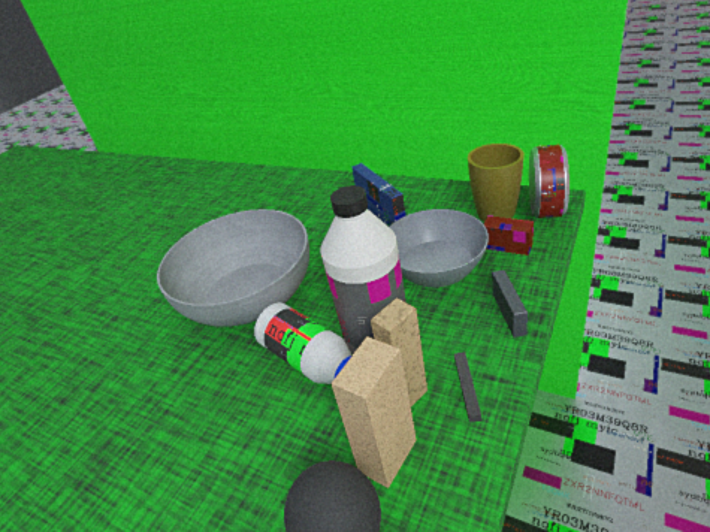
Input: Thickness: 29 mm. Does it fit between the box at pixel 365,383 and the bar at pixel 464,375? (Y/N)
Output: Y
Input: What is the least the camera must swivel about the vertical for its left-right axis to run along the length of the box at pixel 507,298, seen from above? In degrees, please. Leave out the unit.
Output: 84
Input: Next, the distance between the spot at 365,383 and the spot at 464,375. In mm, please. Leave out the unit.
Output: 151
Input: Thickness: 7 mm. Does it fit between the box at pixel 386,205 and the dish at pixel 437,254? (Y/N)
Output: Y
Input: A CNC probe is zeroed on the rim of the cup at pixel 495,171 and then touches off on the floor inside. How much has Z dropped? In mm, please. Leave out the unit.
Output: 79
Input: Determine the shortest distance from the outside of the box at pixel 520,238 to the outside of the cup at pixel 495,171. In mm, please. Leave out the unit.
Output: 26
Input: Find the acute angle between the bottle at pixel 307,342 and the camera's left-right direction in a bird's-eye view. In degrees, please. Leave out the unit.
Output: 43
